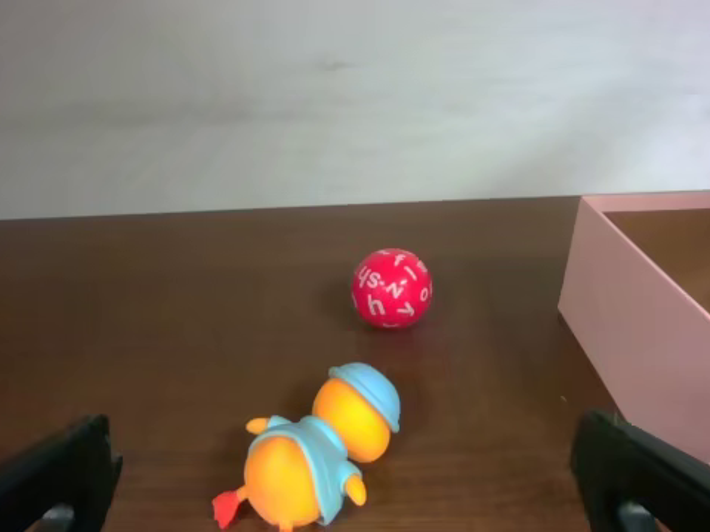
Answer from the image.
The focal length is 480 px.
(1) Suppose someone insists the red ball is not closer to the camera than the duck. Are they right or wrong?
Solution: right
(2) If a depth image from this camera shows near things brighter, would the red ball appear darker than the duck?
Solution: yes
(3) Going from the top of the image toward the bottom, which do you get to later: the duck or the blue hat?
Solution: the duck
